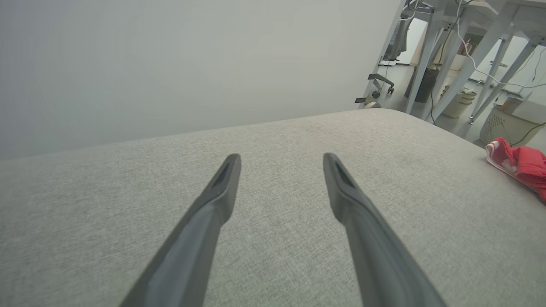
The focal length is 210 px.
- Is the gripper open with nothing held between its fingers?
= Yes, it's open and empty.
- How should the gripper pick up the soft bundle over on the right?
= Pinch a raised fold of the fabric gently and lift it slowly, since it will sag and change shape.
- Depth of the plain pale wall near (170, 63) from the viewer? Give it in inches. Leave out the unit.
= 16.7
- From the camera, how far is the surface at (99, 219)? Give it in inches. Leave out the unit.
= 6.0
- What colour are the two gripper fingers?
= Dark grey
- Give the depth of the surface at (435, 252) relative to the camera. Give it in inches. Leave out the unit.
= 6.8
